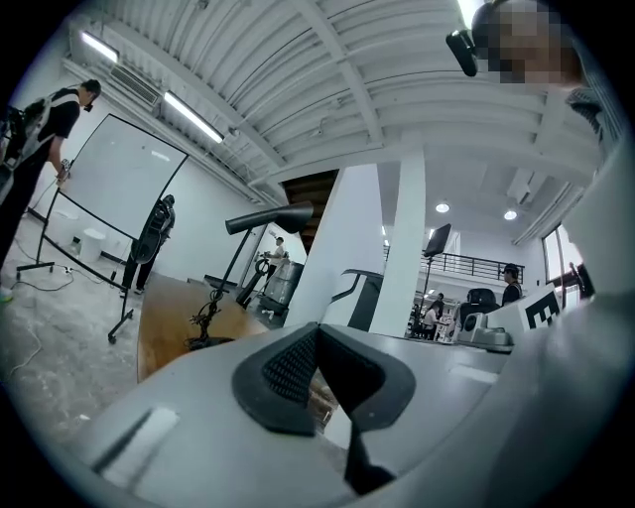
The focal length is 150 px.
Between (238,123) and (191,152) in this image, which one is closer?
(238,123)

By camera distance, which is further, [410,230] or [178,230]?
[178,230]

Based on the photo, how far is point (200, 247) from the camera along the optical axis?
295.9 cm

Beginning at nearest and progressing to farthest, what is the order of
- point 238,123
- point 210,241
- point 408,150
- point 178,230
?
point 408,150 < point 238,123 < point 178,230 < point 210,241

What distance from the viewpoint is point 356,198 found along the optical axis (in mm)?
2268

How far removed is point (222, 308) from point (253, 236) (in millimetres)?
3565

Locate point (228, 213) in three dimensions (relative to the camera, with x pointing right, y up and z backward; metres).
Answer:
(-2.204, 0.963, -3.379)

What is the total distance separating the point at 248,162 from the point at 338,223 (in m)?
2.431

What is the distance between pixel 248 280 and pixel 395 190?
4.942 metres

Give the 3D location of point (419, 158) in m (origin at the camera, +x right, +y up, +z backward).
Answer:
(0.969, 0.889, -1.110)

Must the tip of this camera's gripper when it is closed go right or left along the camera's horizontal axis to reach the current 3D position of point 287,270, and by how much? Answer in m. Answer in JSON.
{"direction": "left", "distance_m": 0.579}

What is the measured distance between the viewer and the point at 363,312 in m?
1.331

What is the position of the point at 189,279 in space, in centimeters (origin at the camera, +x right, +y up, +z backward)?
(-286.7, -61.4, -273.4)

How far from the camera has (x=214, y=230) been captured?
3168 mm

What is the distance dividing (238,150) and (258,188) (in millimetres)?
978

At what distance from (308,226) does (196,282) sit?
282.7 cm

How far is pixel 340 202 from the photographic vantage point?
1880 mm

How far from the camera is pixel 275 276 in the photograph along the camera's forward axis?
2968mm

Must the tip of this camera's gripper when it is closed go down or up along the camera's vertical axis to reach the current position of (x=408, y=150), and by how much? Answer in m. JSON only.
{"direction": "up", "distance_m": 1.095}

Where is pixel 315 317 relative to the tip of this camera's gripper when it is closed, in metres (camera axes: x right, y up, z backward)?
(-0.027, -0.744, -1.605)

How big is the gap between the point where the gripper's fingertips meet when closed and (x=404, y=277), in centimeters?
95.5

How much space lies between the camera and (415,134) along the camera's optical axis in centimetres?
122.2

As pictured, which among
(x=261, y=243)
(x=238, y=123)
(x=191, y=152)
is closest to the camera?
(x=238, y=123)

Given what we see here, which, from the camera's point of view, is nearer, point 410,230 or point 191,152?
point 410,230

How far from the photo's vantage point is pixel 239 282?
384.1cm

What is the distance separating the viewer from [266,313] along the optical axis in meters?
2.000

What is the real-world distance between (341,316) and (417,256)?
0.942 meters
